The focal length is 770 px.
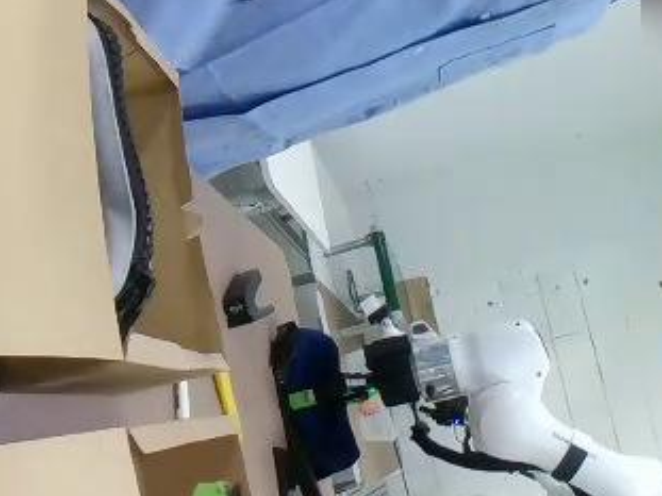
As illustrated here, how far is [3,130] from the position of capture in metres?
0.340

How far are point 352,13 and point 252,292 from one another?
37.1 cm

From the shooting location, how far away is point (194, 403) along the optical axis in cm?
70.7

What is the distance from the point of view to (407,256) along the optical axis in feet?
12.037

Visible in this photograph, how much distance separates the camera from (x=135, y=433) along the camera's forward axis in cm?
38.0

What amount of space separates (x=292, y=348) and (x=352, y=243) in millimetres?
1212

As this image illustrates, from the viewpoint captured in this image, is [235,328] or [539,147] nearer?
[235,328]

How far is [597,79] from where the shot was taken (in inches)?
121.99

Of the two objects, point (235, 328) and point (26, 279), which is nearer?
point (26, 279)

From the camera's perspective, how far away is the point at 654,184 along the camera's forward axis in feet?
11.324

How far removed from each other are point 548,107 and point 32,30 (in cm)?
316.4

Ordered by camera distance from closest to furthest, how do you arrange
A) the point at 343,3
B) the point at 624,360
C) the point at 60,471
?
the point at 60,471 < the point at 343,3 < the point at 624,360

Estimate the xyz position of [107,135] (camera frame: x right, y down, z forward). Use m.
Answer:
(-0.131, -0.065, 0.435)

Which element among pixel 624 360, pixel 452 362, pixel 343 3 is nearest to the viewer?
pixel 343 3

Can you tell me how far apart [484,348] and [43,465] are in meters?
0.745

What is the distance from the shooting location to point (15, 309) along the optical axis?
1.048ft

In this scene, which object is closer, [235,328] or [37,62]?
[37,62]

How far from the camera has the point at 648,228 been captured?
11.181 feet

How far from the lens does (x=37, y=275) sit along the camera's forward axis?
0.339 meters

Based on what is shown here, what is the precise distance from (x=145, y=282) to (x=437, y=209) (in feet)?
10.850

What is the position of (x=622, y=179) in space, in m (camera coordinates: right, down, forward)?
(1.380, -0.334, 3.492)

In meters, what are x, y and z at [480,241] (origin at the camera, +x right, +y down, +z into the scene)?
(0.698, -0.032, 3.593)

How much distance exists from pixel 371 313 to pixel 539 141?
1.544 meters
